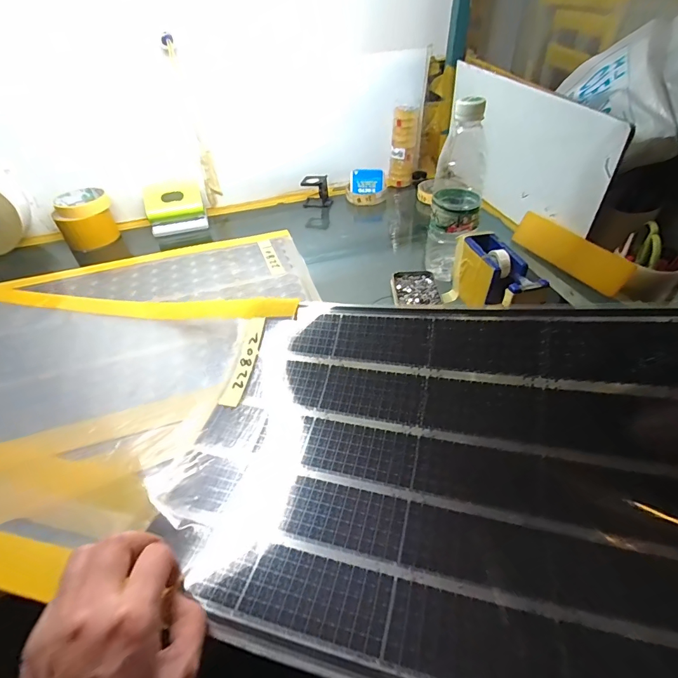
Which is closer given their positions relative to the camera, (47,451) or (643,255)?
(47,451)

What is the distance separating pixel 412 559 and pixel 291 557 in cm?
8.9

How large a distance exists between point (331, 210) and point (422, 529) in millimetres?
683

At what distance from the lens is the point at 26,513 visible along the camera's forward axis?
1.074ft

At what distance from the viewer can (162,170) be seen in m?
0.809

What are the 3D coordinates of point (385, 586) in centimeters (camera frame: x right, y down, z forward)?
(3.2, 17.2, 27.2)

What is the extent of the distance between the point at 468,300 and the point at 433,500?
0.948 ft

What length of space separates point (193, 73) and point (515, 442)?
0.885 metres

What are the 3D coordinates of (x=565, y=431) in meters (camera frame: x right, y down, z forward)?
(0.194, 0.079, 0.335)

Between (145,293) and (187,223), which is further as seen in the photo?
(187,223)

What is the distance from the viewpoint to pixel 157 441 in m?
0.378

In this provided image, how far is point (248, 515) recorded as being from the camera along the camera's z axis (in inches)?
12.62

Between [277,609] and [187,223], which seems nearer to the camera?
[277,609]

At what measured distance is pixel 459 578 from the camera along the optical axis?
0.272 m

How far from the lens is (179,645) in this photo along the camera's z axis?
0.231 meters

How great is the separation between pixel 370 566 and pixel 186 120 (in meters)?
0.867

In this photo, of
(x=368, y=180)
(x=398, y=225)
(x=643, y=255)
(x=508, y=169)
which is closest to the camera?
(x=643, y=255)

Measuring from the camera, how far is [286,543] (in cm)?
30.2

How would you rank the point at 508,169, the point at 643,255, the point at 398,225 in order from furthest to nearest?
the point at 398,225 > the point at 508,169 > the point at 643,255

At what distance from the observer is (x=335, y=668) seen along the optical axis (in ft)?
0.774

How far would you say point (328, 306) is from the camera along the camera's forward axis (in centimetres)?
45.7

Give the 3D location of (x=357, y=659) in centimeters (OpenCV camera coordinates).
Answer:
(1.1, 19.6, 23.8)

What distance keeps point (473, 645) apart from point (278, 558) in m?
0.141
